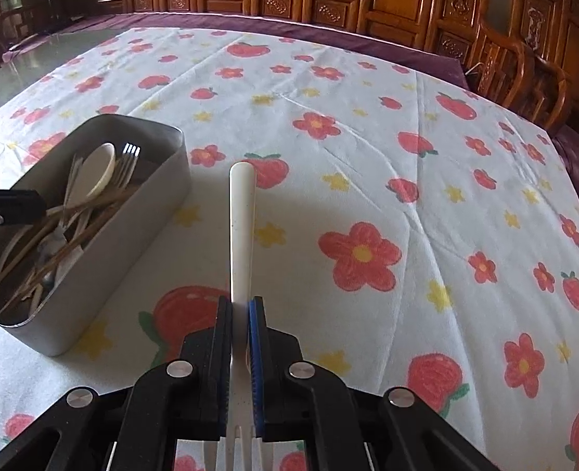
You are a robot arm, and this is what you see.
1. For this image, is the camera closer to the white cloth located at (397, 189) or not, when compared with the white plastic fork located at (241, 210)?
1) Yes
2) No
2
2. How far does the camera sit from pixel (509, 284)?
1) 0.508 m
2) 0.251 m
2
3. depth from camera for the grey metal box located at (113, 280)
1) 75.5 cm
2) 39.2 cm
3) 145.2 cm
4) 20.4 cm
4
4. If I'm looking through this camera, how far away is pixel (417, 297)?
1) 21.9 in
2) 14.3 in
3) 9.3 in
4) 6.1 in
3
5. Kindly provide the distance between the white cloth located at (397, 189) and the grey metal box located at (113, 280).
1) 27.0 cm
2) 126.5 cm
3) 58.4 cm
1
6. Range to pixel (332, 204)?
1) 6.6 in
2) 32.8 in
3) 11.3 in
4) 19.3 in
3
